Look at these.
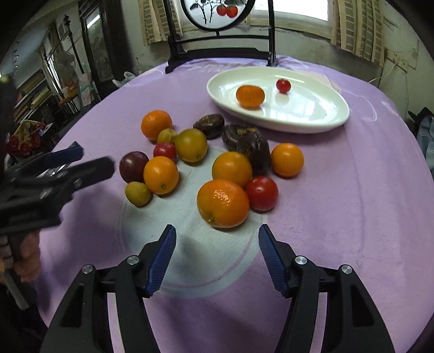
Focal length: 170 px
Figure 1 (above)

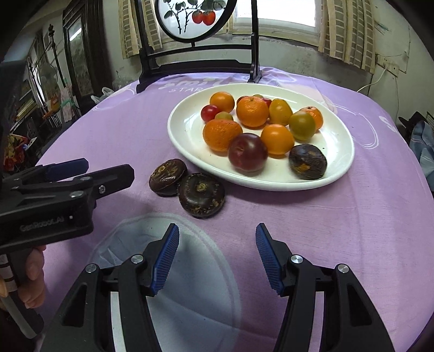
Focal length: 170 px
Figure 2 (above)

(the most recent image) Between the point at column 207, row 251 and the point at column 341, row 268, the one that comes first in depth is the point at column 341, row 268.
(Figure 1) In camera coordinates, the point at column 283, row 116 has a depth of 22.8cm.
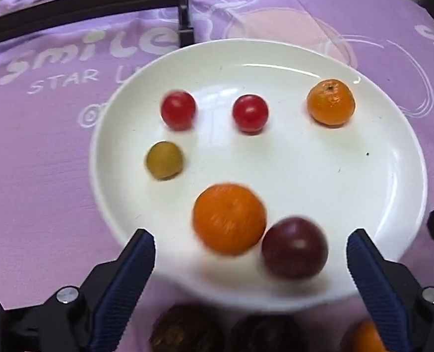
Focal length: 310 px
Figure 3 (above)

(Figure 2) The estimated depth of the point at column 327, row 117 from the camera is 21.4cm.
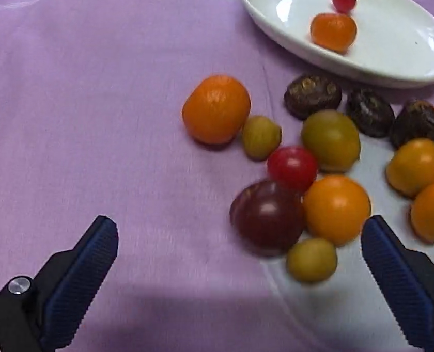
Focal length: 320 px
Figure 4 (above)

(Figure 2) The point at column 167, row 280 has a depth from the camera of 11.5cm.
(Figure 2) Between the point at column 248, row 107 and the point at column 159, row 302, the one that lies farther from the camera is the point at column 248, row 107.
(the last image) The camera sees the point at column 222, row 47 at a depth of 27.1cm.
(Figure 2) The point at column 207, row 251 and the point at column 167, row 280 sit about 4.2cm from each other.
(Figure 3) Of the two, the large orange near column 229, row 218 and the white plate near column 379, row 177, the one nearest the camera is the large orange.
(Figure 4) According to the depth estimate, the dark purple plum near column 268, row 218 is 14.9cm from the camera.
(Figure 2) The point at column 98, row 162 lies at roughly 21.3cm from the camera.
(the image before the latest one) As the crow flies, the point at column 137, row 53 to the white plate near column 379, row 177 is 27.9cm.
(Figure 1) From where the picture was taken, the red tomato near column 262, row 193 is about 13.6cm away.
